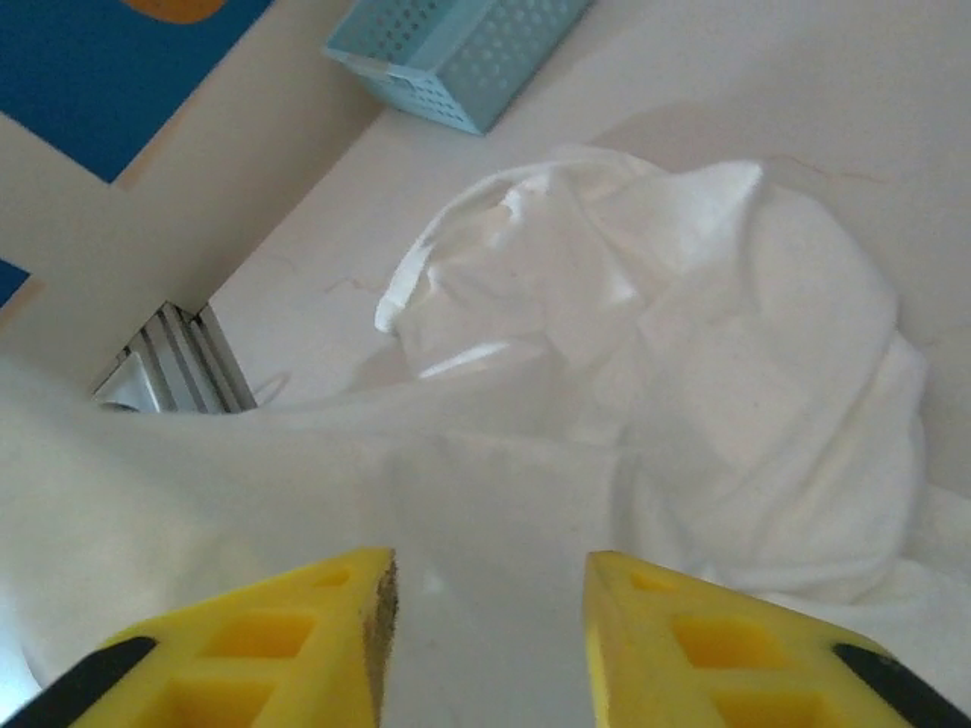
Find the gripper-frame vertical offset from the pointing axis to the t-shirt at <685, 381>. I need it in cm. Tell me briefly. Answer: Go 8.4 centimetres down.
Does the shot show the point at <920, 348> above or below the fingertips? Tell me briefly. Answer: In the shot, the point at <920, 348> is above the fingertips.
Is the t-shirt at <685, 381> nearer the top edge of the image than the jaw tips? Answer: Yes.
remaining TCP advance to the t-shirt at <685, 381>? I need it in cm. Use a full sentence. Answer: Along where the gripper points, the separation between its tips and the t-shirt at <685, 381> is 22.2 centimetres.
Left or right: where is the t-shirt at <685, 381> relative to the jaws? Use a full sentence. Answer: Horizontally, the t-shirt at <685, 381> is offset from the gripper to the right.
